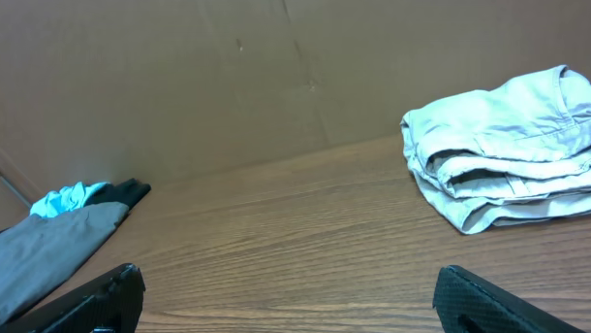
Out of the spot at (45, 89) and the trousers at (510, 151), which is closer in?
the trousers at (510, 151)

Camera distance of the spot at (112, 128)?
0.701 m

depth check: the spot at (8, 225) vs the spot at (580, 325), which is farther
the spot at (8, 225)

